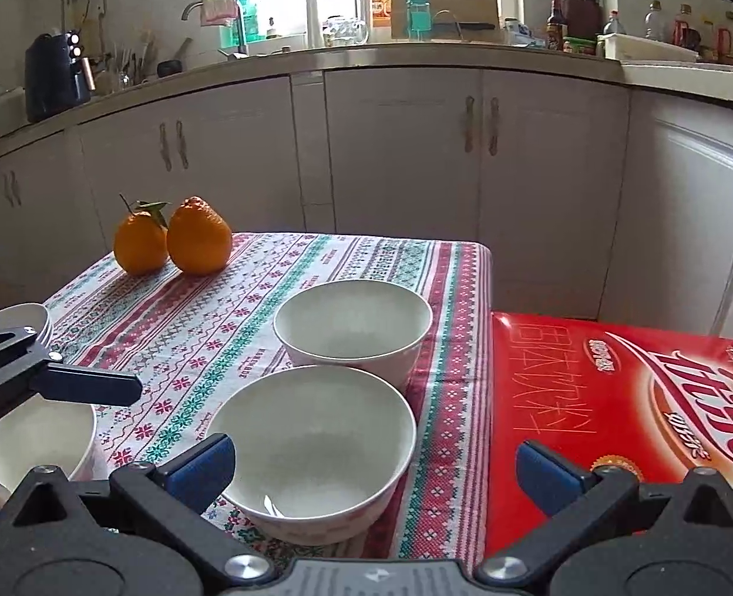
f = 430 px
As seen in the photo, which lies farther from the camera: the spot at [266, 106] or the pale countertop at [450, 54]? The more distant is the spot at [266, 106].
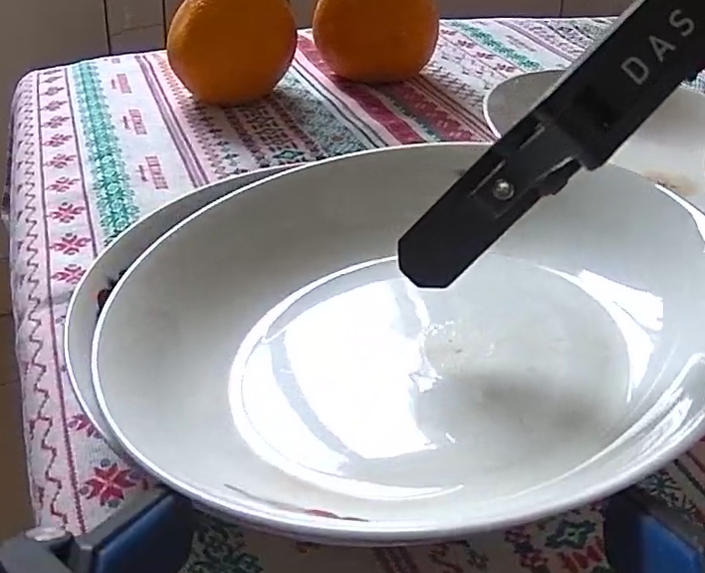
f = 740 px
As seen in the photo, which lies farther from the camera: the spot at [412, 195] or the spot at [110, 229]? The more distant is the spot at [110, 229].
